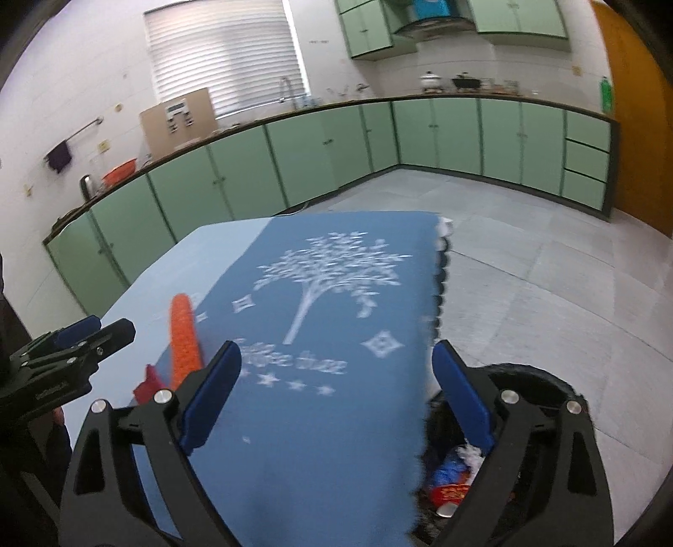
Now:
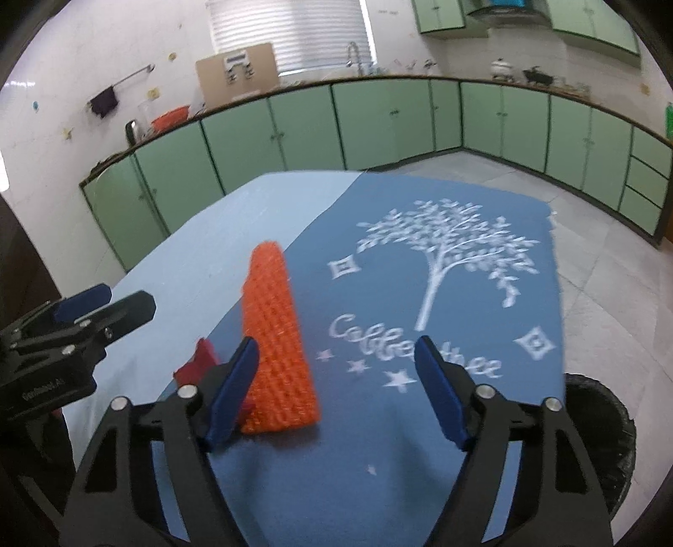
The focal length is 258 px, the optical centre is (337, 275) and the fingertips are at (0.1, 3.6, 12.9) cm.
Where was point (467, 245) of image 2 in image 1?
[340, 271]
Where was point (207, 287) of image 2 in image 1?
[151, 329]
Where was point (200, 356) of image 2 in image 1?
[149, 377]
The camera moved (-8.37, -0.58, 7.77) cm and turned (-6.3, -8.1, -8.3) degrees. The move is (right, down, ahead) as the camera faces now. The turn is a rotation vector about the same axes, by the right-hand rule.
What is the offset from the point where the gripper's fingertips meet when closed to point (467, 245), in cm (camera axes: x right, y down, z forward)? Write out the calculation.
Match in image 1: (340, 271)
Lens distortion: too large to triangulate
Estimated depth ~ 24.7 cm
Right of the camera ~ 13.7 cm
Down from the camera ~ -3.2 cm
Offset = (right, down, depth) - fingertips = (13.7, -3.2, 24.7) - (0.1, 3.6, 12.9) = (13.6, -6.8, 11.8) cm
Between the fingers? no
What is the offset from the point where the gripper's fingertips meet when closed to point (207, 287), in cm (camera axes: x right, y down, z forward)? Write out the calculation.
Match in image 1: (151, 329)
Lens distortion: too large to triangulate
Estimated depth ~ 27.1 cm
Right of the camera ~ -15.1 cm
Down from the camera ~ 1.4 cm
Offset = (right, down, depth) - fingertips = (-15.1, 1.4, 27.1) - (0.1, 3.6, 12.9) = (-15.2, -2.2, 14.2) cm
Between the fingers? no
